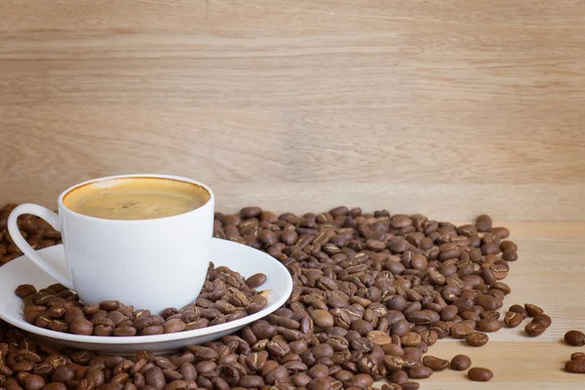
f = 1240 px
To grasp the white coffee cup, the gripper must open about 5.8 centimetres.
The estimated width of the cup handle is 2.1 centimetres.
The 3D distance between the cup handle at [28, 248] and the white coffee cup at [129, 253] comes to 6.1 centimetres.
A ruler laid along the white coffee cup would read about 8.9 centimetres.
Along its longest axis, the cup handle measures 4.6 centimetres.
